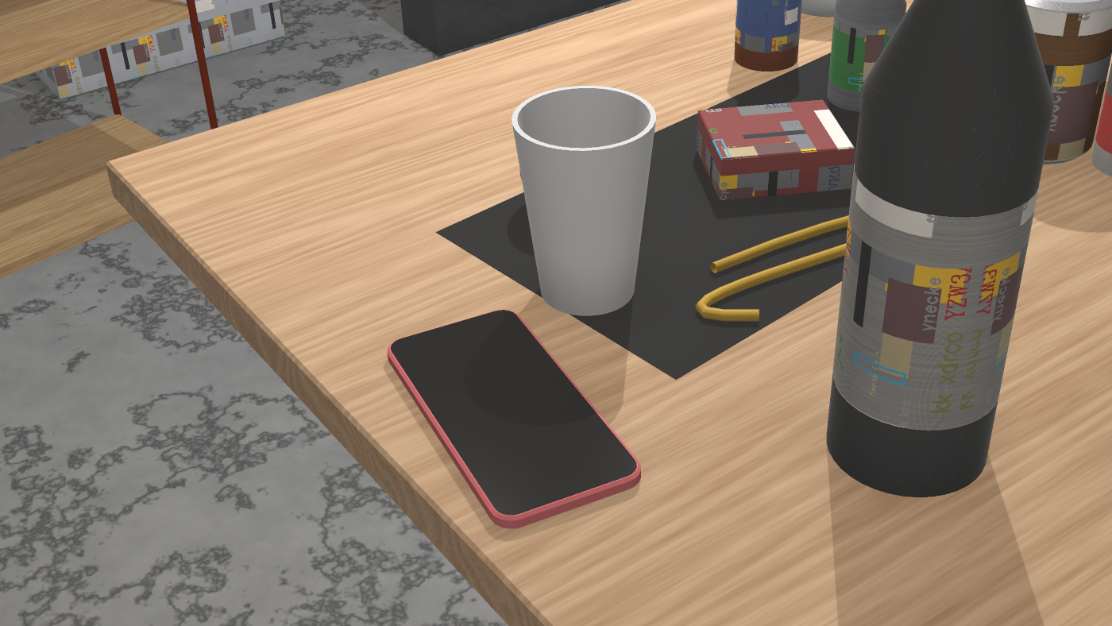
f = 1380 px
| measured depth of the phone at (512,419) | 68.2 cm |
| 3D dist the cup at (585,191) to the box at (774,149) | 19.2 cm |
| camera range to the cup at (585,191) | 71.3 cm |
| the box at (774,149) z-depth | 85.8 cm |
| nearer item, the spot at (658,98) vs the spot at (581,93) | the spot at (581,93) |
| the spot at (13,77)/the spot at (1081,299) farther from lens | the spot at (13,77) |
| nearer of the spot at (490,262) and the spot at (859,322) | the spot at (859,322) |
